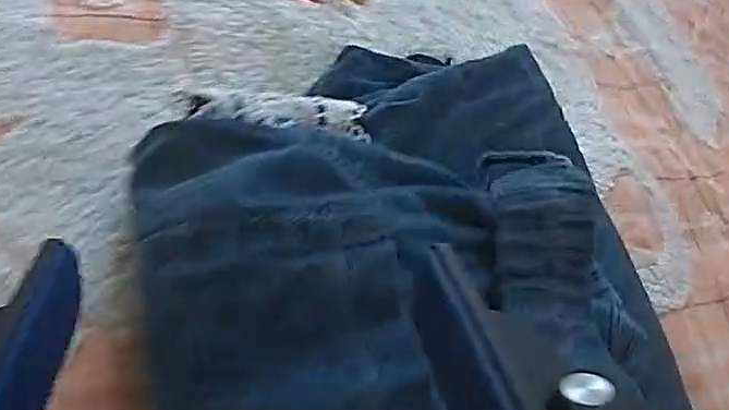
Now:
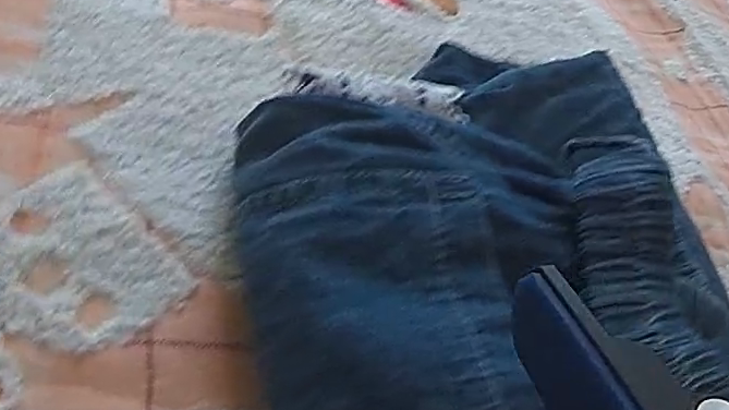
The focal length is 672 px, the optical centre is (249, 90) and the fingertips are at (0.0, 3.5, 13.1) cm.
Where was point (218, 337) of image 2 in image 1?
[109, 390]
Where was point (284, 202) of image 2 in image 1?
[177, 242]
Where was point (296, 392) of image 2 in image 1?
out of view
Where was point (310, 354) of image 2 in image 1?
[207, 405]
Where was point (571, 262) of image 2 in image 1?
[486, 281]
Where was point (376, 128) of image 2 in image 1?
[274, 157]
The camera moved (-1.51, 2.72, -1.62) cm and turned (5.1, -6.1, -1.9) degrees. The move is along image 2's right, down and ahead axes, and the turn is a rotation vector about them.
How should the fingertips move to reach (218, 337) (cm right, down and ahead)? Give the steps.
Same point in image 1: (109, 390)
Lens distortion: too large to triangulate
Depth by eye ≈ 18.3 cm
Right of the camera ≈ -0.9 cm
Down from the camera ≈ 7.1 cm
From the fingertips = (right, down, depth) - fingertips = (-0.9, 7.1, 18.3) - (0.0, 3.5, 13.1) = (-0.9, 3.6, 5.2) cm
Would the fingertips close on that exact spot? no
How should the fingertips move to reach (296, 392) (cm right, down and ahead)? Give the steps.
Same point in image 1: out of view, so can't triangulate
Depth by eye ≈ 15.4 cm
Right of the camera ≈ 1.2 cm
Down from the camera ≈ 7.5 cm
From the fingertips = (right, down, depth) - fingertips = (1.2, 7.5, 15.4) - (0.0, 3.5, 13.1) = (1.2, 4.0, 2.3) cm
Would the fingertips close on that exact spot? no
